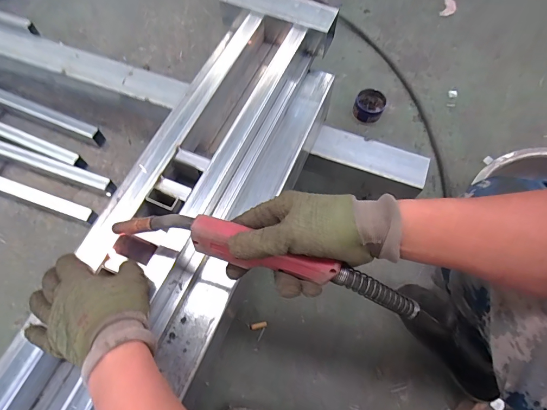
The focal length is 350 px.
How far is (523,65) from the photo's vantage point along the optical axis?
103.5cm

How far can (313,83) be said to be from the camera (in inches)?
25.84

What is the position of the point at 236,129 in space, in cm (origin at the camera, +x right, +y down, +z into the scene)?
(-5.4, -11.1, 52.0)

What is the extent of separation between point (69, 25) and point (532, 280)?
4.059 feet

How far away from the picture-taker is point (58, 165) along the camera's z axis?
0.820 m

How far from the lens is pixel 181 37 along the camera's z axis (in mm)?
1046

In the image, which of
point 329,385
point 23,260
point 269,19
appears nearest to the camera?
point 269,19

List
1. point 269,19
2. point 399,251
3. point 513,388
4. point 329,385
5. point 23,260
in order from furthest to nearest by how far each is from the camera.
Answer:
point 23,260, point 329,385, point 269,19, point 513,388, point 399,251

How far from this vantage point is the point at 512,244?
307 millimetres

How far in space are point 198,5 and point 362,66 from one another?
1.792 feet

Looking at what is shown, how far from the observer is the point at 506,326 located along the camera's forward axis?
1.260 feet

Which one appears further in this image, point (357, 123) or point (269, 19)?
point (357, 123)

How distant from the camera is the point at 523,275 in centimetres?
30.9

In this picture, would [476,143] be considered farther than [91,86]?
Yes

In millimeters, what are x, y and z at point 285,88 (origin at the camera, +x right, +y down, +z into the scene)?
(21, -196, 591)

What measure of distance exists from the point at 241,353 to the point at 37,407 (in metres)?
0.380

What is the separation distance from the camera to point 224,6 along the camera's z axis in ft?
2.124

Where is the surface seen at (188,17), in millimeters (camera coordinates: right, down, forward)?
(-264, -582, 1090)

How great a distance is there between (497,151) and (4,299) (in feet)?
4.001

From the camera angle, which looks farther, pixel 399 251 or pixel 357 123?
pixel 357 123

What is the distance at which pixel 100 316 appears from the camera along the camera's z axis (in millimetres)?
312

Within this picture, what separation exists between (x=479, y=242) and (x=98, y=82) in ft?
2.621

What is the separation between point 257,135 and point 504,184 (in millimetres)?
338
